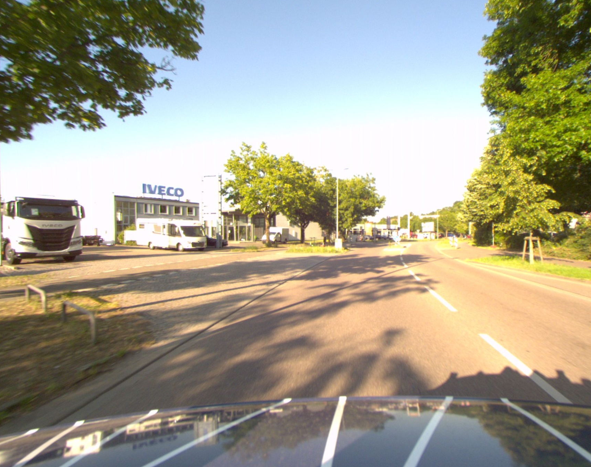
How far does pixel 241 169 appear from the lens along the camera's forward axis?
31187 mm

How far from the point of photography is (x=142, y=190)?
4296 cm

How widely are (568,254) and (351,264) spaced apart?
505 inches

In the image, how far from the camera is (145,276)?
43.3 ft

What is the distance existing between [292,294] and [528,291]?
715 cm

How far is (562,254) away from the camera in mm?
16758

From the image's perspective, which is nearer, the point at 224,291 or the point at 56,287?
the point at 224,291

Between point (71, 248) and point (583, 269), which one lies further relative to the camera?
point (71, 248)

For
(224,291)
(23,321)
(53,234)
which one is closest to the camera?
(23,321)

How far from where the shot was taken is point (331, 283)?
10.9 m

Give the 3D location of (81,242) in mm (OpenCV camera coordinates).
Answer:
(-11053, 511, 18634)

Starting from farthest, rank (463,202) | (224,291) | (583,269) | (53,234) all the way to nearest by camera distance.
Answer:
(463,202), (53,234), (583,269), (224,291)

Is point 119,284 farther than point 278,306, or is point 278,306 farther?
point 119,284

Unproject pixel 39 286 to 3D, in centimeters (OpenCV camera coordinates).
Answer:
(-798, 169, 1140)

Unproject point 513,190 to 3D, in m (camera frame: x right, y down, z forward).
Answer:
(9.29, -1.86, 12.15)

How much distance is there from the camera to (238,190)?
38294 mm

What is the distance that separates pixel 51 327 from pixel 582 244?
80.9 ft

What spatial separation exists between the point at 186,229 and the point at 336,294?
23506 mm

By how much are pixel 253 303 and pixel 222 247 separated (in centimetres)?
2591

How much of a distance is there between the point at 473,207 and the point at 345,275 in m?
21.9

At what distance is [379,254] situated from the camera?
25830 mm

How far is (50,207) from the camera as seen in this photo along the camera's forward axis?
19.4 meters

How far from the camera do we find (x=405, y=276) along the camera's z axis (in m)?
11.9
